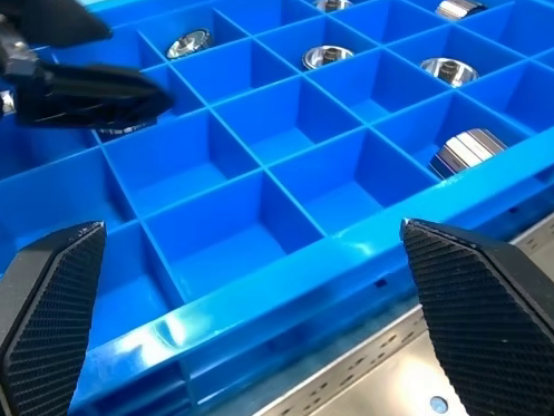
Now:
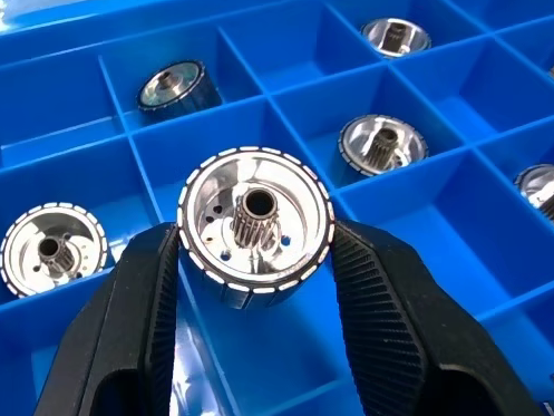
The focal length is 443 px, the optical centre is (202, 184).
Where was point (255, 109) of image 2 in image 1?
[245, 44]
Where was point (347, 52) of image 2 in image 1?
[301, 16]
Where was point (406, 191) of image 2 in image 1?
[349, 81]
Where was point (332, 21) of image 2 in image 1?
out of view
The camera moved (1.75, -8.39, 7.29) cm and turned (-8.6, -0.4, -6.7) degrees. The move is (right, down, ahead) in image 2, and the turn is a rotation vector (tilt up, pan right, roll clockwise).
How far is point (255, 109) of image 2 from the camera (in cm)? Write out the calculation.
In image 1: (245, 44)
Lens distortion: small
Without the rotation = (245, 44) rotated by (8.6, 0.4, 6.7) degrees = (272, -27)
Parallax in y = -27 − 109 = -136 px
Pixels from centre = -27 − 184 = -211 px
Depth = (focal length × move down − pixels from centre × move ahead) ÷ parallax = (443 × (-8.39) − (-211) × 7.29) ÷ (-136) = (-3716.77 − (-1538.19)) ÷ (-136) = -2178.58 ÷ (-136) = 16.0 cm
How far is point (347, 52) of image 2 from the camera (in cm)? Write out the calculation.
In image 1: (301, 16)
Lens distortion: small
Without the rotation = (301, 16) rotated by (8.6, 0.4, 6.7) degrees = (336, -51)
Parallax in y = -51 − 52 = -103 px
Pixels from centre = -51 − 184 = -235 px
Depth = (focal length × move down − pixels from centre × move ahead) ÷ parallax = (443 × (-8.39) − (-235) × 7.29) ÷ (-103) = (-3716.77 − (-1713.15)) ÷ (-103) = -2003.62 ÷ (-103) = 19.5 cm
